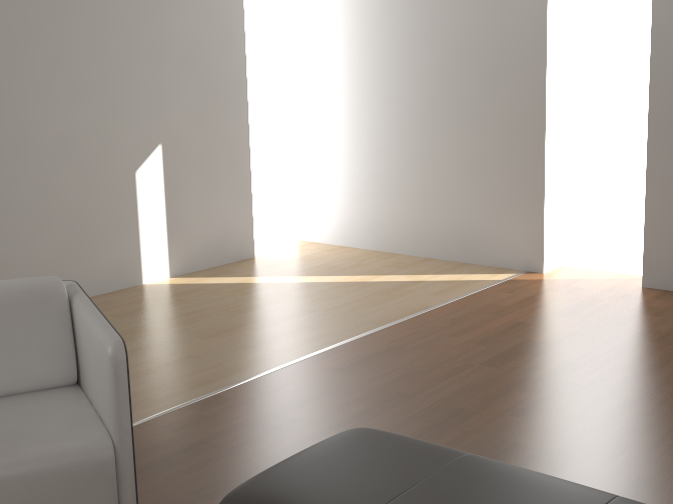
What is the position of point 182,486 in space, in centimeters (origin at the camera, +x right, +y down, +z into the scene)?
(-53, 81, 311)

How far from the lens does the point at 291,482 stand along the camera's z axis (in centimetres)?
235

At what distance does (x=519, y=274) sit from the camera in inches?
238

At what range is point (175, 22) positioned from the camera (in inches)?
238

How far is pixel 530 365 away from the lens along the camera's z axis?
4210 mm

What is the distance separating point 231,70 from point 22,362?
3.89 meters

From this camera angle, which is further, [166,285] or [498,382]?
[166,285]

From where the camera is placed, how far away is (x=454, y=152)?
20.9 ft

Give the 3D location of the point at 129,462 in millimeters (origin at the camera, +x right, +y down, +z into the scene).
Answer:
(-592, 605, 2604)

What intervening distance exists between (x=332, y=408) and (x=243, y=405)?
386mm

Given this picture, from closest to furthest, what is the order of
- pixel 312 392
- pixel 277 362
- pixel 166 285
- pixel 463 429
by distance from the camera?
1. pixel 463 429
2. pixel 312 392
3. pixel 277 362
4. pixel 166 285

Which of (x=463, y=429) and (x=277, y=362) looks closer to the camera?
(x=463, y=429)

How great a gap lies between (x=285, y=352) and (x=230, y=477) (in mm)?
1403

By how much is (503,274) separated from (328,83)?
84.3 inches

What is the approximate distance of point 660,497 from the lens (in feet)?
9.49

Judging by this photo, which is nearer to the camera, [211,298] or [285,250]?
[211,298]

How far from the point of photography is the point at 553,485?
2.27 meters

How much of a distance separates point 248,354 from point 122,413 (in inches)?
77.2

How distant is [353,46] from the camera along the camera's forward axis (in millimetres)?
6801

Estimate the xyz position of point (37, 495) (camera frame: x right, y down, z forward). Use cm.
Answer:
(-82, 67, 251)

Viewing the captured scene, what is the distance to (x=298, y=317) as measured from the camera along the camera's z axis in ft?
16.9

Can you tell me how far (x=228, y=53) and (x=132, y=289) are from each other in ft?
6.05

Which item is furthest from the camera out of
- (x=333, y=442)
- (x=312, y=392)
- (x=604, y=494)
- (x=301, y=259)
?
(x=301, y=259)
